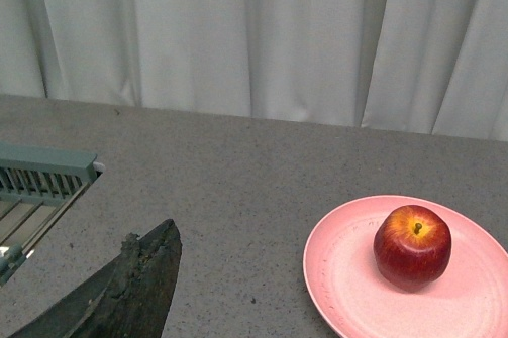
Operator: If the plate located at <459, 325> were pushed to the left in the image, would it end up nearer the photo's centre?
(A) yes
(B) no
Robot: A
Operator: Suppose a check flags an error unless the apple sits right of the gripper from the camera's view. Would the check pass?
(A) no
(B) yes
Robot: B
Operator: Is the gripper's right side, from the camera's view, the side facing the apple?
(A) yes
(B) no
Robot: A
